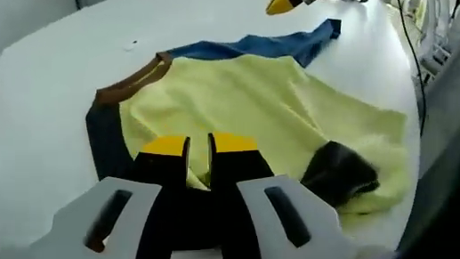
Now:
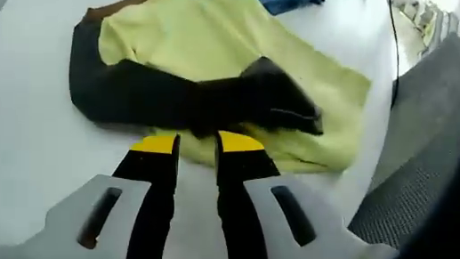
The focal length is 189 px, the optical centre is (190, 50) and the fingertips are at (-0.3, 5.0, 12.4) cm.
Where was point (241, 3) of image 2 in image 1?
[277, 65]
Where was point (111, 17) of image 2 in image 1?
[131, 104]
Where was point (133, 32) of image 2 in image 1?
[165, 124]
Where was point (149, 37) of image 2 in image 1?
[185, 129]
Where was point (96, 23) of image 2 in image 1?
[113, 111]
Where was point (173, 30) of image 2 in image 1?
[211, 113]
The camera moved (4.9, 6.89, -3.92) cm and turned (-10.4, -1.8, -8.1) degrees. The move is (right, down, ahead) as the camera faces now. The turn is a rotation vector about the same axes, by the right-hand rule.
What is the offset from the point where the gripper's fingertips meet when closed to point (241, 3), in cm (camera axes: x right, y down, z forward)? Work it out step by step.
In image 1: (277, 65)
Lens distortion: too large to triangulate
Estimated depth ≈ 28.0 cm
Right of the camera ≈ 7.9 cm
Down from the camera ≈ -7.4 cm
Offset = (right, down, depth) − fingertips = (7.9, -7.4, 28.0) − (-0.3, 5.0, 12.4) = (8.2, -12.4, 15.6) cm
Would closing now pinch that exact spot? no
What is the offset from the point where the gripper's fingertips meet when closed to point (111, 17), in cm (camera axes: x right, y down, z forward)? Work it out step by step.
In image 1: (131, 104)
Lens distortion: too large to triangulate
Estimated depth ≈ 27.3 cm
Right of the camera ≈ -12.3 cm
Down from the camera ≈ -5.2 cm
Offset = (right, down, depth) − fingertips = (-12.3, -5.2, 27.3) − (-0.3, 5.0, 12.4) = (-12.0, -10.2, 14.9) cm
Would closing now pinch that exact spot? no
